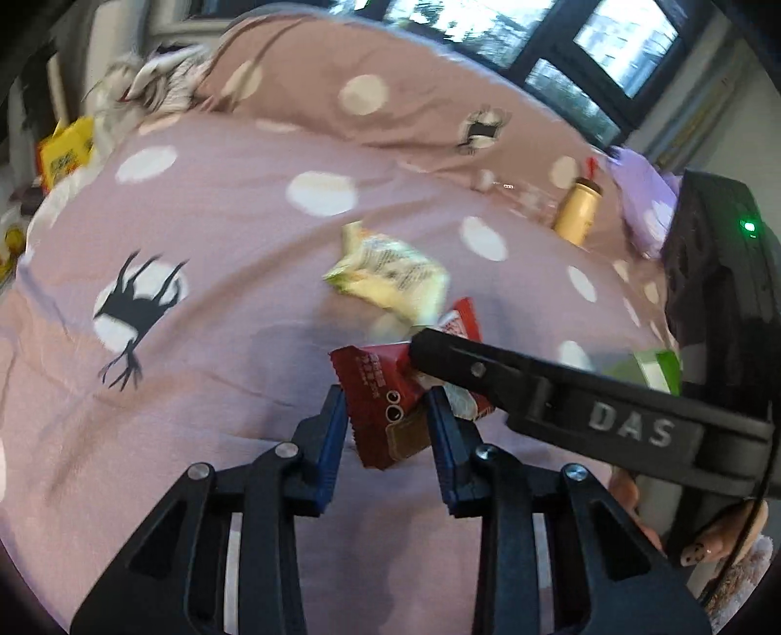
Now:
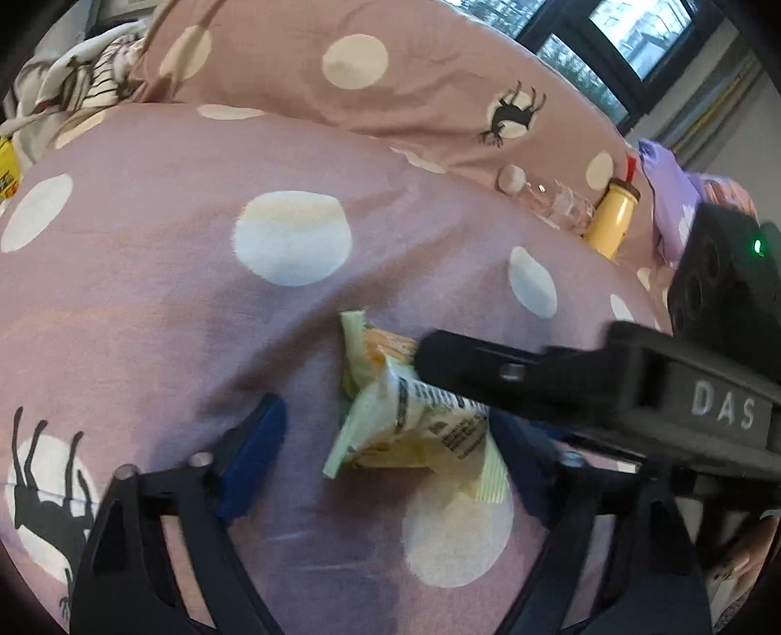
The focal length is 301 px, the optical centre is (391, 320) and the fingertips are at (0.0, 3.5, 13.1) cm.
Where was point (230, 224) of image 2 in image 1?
[283, 184]
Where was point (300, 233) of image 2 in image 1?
[327, 192]
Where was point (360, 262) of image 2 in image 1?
[362, 208]
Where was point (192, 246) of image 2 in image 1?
[260, 191]
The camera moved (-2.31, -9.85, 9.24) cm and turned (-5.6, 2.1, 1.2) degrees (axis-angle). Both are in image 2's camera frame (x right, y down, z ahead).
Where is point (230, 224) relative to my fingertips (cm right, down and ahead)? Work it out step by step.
In image 1: (283, 184)
Lens distortion: too large to triangulate
Estimated depth ≈ 14.5 cm
Right of the camera ≈ -9.1 cm
Down from the camera ≈ -5.4 cm
Offset = (right, down, depth) - fingertips = (-9.1, -5.4, 14.5) - (0.0, 3.5, 13.1) = (-9.1, -8.9, 1.4) cm
Would the fingertips close on that exact spot? no
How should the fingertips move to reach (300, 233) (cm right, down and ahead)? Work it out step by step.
In image 1: (327, 192)
Lens distortion: too large to triangulate
Estimated depth ≈ 16.1 cm
Right of the camera ≈ -5.2 cm
Down from the camera ≈ -4.9 cm
Offset = (right, down, depth) - fingertips = (-5.2, -4.9, 16.1) - (0.0, 3.5, 13.1) = (-5.2, -8.4, 3.0) cm
Would the fingertips close on that exact spot? no
